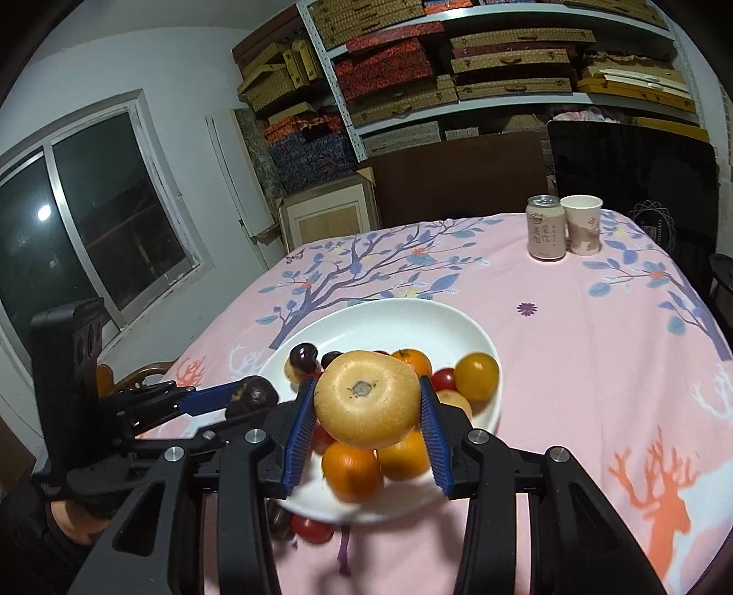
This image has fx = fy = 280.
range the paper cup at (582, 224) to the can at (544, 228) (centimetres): 7
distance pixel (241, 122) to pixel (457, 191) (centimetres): 133
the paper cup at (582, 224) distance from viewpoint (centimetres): 31
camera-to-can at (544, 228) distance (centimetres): 34
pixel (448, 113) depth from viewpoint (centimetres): 100
